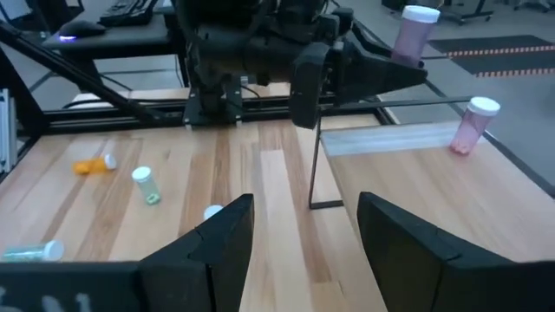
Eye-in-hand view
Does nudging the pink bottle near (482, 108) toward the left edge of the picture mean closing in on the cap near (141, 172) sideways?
yes
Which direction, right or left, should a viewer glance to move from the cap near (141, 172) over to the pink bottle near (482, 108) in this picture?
right
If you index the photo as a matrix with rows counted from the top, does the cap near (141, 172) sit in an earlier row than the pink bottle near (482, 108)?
no
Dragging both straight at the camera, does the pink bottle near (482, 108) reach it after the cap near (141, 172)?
no
